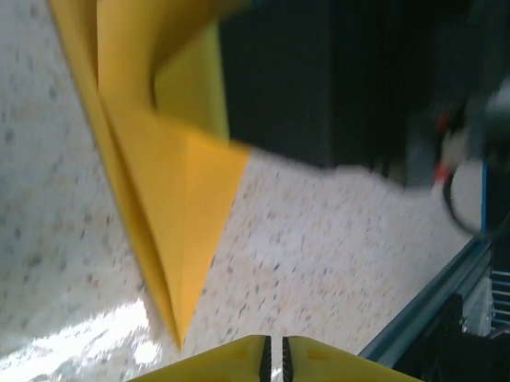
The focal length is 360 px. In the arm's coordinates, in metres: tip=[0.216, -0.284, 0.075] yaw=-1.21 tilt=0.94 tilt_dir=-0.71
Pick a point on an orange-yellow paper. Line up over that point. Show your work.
Orange-yellow paper: pixel (144, 57)
Going straight down, the gripper lands at: (141, 300)
Gap right in the picture ≈ 0.002 m
Gap up in the picture ≈ 0.091 m
Picture right, in the arm's axes = (cos(yaw), sin(yaw)) = (cos(-1.21), sin(-1.21)) = (0.353, -0.936)
Picture up, in the arm's axes = (-sin(yaw), cos(yaw)) = (0.936, 0.353)
Move = gap right × picture right + gap up × picture up = 0.002 × (0.353, -0.936) + 0.091 × (0.936, 0.353) = (0.086, 0.030) m
Target = tip + move = (0.216, -0.284) + (0.086, 0.030) = (0.302, -0.254) m
Length of the move = √(0.086² + 0.030²) = 0.091 m
Lined up before the move (within 0.02 m)? 0.091 ≥ 0.02, so no
